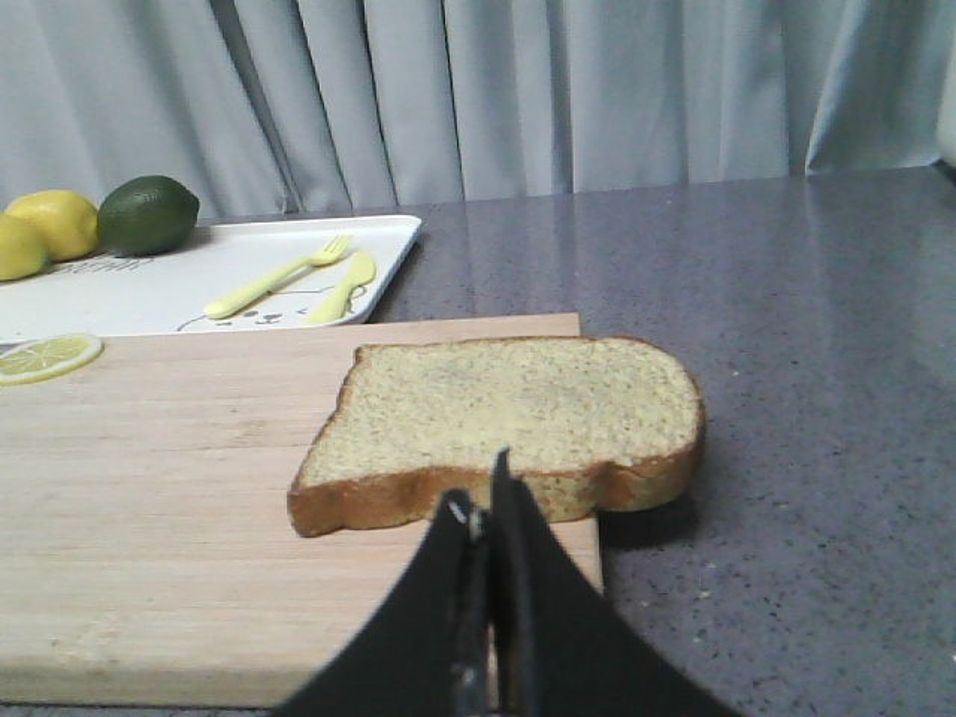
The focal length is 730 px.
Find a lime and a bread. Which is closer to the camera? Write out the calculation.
Lime: pixel (147, 215), depth ≈ 62.4 cm
Bread: pixel (599, 417), depth ≈ 26.2 cm
Depths: 26.2 < 62.4
Closer: bread
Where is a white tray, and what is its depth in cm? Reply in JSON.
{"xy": [105, 295], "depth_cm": 55.8}
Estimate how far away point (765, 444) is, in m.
0.299
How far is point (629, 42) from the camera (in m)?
0.679
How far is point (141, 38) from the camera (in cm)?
71.8
